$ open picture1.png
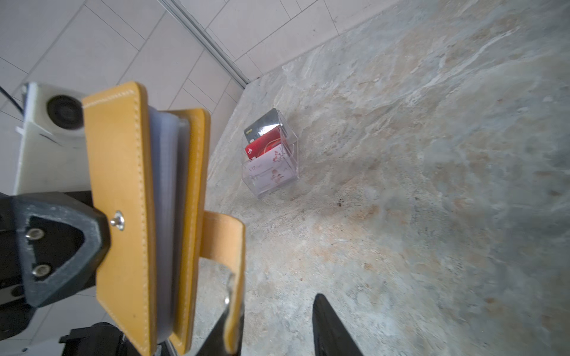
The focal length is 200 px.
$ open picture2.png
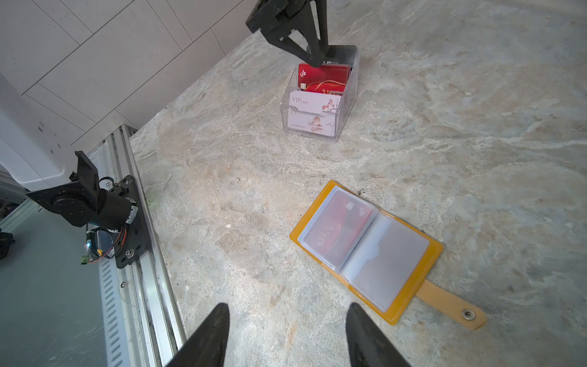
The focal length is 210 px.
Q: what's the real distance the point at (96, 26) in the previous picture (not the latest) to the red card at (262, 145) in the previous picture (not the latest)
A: 56.6 cm
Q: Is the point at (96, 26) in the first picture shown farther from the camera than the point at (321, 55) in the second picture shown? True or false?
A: True
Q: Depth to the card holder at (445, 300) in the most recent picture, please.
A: 21.9 cm
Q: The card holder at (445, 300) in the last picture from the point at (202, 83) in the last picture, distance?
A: 63.8 cm
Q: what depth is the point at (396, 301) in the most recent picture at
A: 23.5 cm
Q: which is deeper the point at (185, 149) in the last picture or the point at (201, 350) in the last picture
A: The point at (185, 149) in the last picture
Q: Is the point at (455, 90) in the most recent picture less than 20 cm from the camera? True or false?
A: False
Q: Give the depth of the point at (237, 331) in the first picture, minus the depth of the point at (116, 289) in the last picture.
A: -29.5 cm
